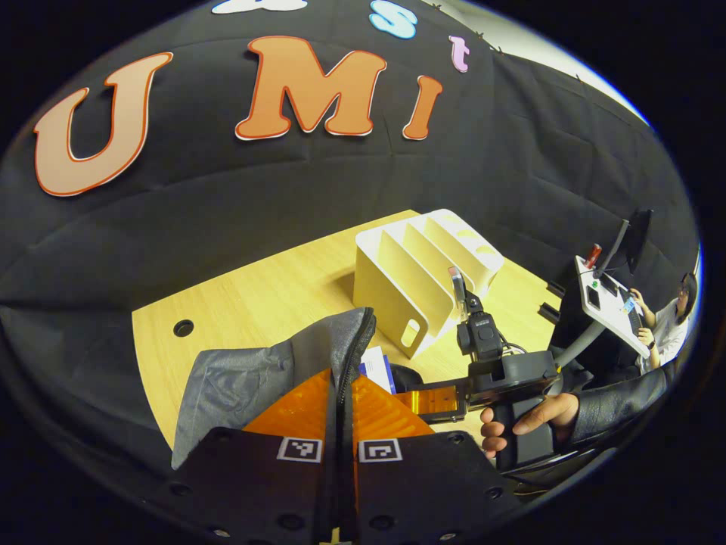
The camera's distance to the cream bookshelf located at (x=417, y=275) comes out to twenty inches.
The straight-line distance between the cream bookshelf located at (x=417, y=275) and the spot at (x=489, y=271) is seven inches.
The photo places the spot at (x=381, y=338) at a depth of twenty inches.
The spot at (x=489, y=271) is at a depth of twenty-one inches.
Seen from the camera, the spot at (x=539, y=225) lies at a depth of thirty-six inches.
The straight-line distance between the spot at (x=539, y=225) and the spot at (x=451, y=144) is twenty-three inches.
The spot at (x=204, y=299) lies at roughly twenty-one inches from the camera.
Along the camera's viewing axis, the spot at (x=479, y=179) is thirty-seven inches out.
